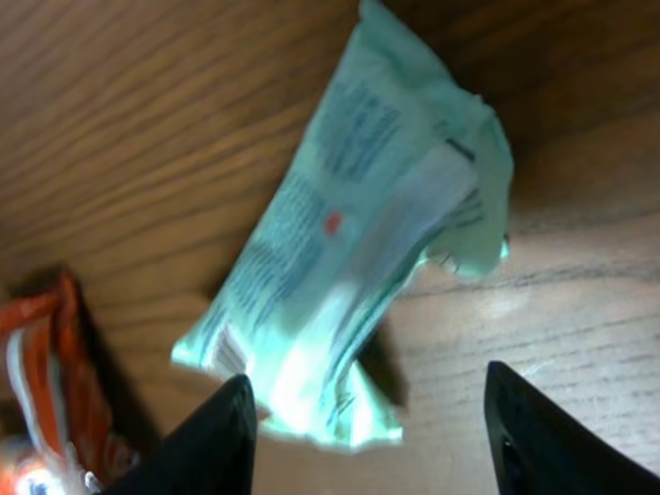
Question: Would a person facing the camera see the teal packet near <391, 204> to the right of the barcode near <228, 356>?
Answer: no

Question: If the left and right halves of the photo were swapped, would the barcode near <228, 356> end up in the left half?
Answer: no

